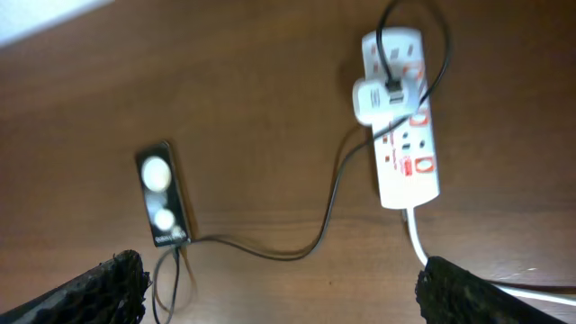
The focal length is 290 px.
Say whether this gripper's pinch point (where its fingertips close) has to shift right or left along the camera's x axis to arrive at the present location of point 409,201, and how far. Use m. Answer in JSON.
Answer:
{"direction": "right", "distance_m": 0.146}

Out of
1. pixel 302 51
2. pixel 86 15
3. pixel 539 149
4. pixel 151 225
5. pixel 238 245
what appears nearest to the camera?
pixel 539 149

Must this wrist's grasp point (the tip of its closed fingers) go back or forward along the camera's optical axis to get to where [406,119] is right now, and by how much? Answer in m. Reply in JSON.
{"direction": "forward", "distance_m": 0.239}

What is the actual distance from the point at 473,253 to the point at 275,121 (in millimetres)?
297

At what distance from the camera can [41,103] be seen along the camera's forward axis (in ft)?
1.869

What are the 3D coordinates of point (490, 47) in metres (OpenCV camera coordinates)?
(0.236, -0.131, 0.333)

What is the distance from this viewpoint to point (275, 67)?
0.414 metres

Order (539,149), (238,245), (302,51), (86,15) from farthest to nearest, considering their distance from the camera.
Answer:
(86,15), (238,245), (302,51), (539,149)

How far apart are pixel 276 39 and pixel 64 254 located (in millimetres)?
564

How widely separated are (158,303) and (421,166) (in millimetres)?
466

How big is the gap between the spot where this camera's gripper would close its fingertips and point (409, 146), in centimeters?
28.6

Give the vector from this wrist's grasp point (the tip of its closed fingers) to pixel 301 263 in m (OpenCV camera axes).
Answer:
(0.022, 0.109, 0.314)

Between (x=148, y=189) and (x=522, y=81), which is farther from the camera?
(x=148, y=189)

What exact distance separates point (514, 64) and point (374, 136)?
0.173 meters

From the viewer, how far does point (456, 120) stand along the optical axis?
13.57 inches

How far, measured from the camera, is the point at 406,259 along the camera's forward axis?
1.203 feet

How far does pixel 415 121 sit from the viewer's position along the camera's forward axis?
1.096ft

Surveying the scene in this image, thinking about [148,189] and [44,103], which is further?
[44,103]

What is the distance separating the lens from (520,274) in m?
0.329

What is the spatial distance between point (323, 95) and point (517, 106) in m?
0.223

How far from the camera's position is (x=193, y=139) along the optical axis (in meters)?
0.460

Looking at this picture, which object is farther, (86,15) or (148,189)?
(86,15)

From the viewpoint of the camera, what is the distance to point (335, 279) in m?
0.395

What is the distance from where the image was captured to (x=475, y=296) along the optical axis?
0.069 m

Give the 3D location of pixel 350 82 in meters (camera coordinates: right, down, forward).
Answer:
(0.085, -0.103, 0.382)

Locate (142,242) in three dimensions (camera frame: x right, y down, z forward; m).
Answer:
(-0.244, 0.140, 0.497)

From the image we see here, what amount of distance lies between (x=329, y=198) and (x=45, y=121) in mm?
574
